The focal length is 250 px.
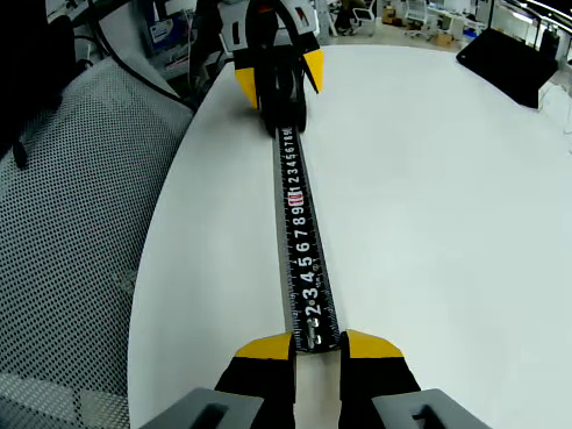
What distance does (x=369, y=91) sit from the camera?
29.1cm

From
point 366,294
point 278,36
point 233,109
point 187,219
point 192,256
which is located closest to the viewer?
point 366,294

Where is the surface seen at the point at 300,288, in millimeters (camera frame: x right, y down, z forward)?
(8, 42, 134)

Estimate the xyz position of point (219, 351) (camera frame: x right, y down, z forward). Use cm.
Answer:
(-4.3, 8.2, 12.9)

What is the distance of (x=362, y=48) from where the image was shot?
1.417 ft

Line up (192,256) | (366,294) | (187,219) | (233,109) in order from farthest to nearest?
(233,109) → (187,219) → (192,256) → (366,294)

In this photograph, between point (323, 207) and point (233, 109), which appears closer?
point (323, 207)

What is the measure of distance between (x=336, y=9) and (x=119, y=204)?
3954mm

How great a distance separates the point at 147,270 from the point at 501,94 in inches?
22.47

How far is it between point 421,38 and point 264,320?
14.397 ft

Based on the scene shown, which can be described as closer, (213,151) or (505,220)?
(505,220)

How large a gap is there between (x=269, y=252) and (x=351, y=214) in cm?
6.5

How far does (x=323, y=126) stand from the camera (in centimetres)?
24.7

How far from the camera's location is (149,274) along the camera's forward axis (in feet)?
0.553

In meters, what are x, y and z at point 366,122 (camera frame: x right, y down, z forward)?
(0.085, -0.100, 0.242)

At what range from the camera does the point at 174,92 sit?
1.039ft

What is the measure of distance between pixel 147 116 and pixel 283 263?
0.256m

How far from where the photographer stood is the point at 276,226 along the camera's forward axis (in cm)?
17.8

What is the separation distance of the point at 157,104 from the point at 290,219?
26.1cm

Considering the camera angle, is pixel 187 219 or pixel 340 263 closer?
pixel 340 263

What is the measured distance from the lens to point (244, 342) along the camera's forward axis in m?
0.131

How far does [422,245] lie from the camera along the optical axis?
0.148 metres

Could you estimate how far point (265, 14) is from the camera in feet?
0.665
